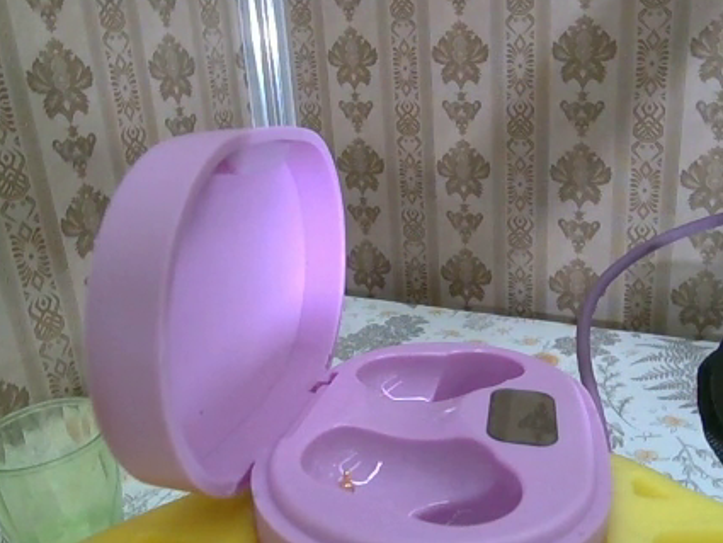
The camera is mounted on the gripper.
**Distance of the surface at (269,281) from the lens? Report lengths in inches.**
From the lens, the surface at (269,281) is about 4.4 in away.

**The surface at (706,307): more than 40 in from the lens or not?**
No.

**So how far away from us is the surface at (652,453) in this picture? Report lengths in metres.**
Measured from the camera, the surface at (652,453) is 0.500 m away.

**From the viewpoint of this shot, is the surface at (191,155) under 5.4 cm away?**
No.

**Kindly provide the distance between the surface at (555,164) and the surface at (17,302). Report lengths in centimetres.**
The distance separating the surface at (555,164) and the surface at (17,302) is roughly 55.7 cm.

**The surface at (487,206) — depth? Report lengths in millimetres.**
The camera is separated from the surface at (487,206) by 792 mm.

